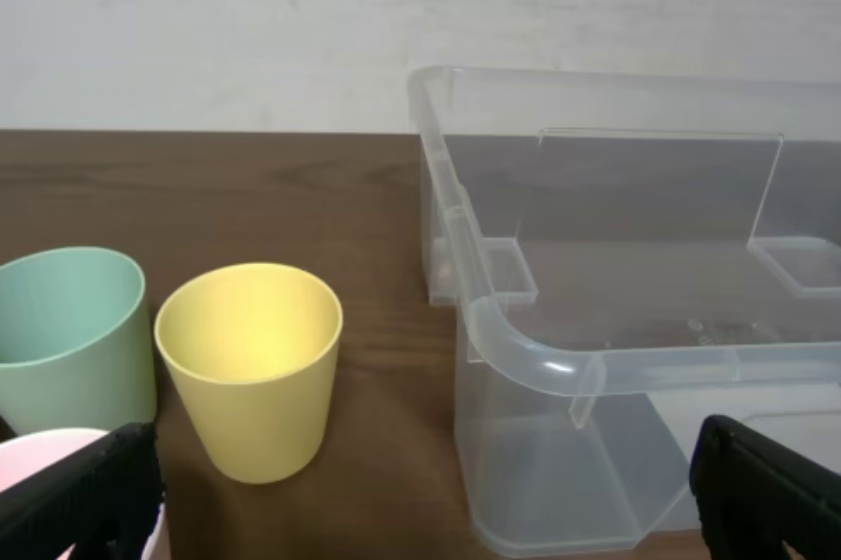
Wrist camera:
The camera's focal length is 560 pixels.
For alignment with the grey-green cup seen at x=45, y=328, what lateral step should the arm take? Give it in millimeters. Reply in plain English.
Looks like 180 mm left.

Where does the yellow cup seen at x=249, y=324 sit laterally compared with the fingertips? Give it in millimeters. Reply in plain English.
It's 81 mm left.

Is the container seen at x=693, y=231 located at the right of the gripper, in this picture? Answer yes or no.
yes

How far past the fingertips, in the pointing direction, is the container seen at x=693, y=231? Give it in millimeters. Reply in plain English.
348 mm or so.

Please estimate how far the grey-green cup seen at x=45, y=328 lies ahead of the gripper tips along its pointing axis. Give it in millimeters. Reply in plain English.
About 155 mm.

